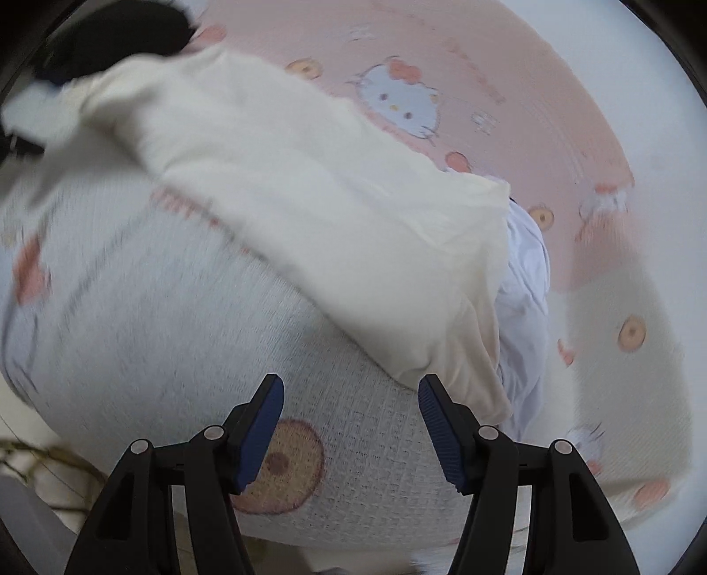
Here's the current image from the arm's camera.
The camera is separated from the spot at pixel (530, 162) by 41.4 cm.
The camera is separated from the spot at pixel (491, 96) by 34.9 cm.
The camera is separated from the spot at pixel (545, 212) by 44.8 cm.
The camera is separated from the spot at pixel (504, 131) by 39.1 cm.
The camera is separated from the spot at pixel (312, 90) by 30.7 cm.
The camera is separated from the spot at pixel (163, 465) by 5.3 cm.
